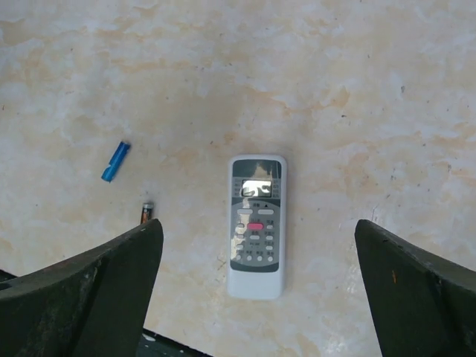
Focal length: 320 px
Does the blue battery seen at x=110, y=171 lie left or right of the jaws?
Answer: Left.
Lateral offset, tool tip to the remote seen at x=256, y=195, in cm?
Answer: My estimate is 0.5 cm left.
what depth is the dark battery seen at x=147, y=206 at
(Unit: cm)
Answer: About 31.2 cm.
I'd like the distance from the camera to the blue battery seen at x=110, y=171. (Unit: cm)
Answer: I'd estimate 31.7 cm.
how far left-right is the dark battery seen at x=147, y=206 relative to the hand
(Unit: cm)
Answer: 11.2 cm left, approximately.
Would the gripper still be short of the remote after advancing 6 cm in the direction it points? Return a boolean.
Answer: true
